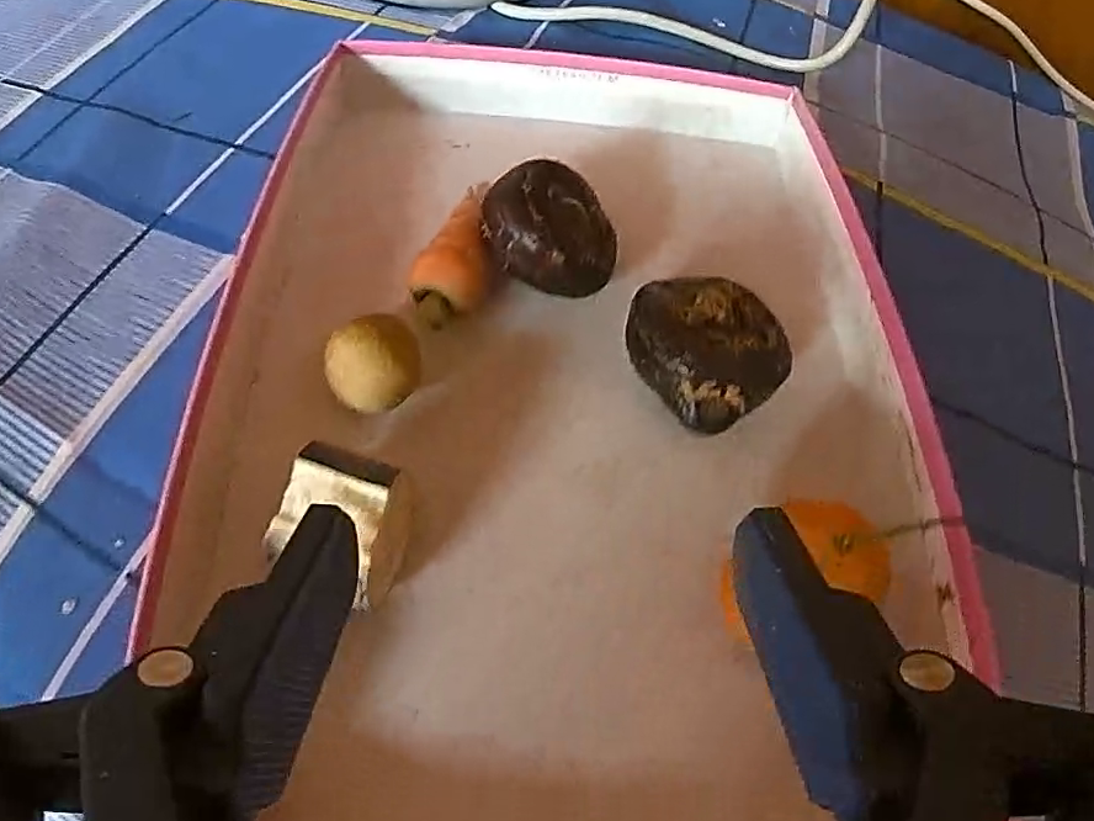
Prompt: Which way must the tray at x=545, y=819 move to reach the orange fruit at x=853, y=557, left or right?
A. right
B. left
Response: A. right

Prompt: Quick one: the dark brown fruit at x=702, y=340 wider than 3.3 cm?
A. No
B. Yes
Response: B. Yes

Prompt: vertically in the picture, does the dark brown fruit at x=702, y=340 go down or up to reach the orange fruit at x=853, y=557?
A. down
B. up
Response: A. down

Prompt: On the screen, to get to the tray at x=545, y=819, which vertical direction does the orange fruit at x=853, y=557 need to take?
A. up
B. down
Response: B. down

